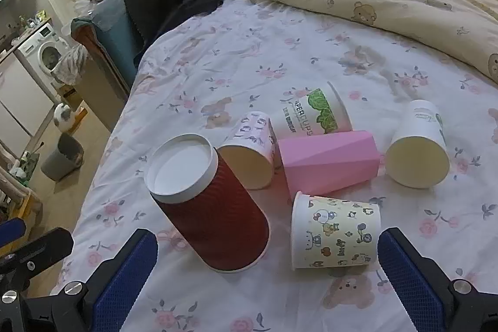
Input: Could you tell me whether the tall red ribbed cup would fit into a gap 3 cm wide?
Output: No
